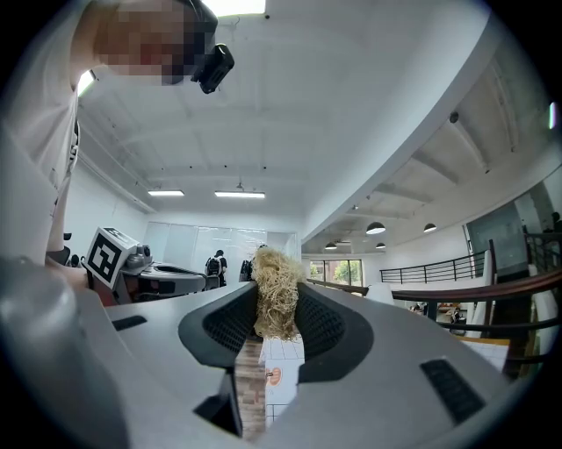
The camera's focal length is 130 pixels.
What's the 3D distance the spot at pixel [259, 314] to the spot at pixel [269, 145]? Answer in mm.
About 3275 millimetres
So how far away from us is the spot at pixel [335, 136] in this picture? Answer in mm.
About 1973 millimetres
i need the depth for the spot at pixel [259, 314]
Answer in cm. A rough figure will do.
About 9 centimetres
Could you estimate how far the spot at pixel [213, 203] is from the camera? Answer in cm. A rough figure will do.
About 423 centimetres
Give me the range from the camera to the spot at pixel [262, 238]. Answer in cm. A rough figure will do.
About 413 centimetres
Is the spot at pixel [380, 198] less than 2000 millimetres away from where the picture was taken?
No
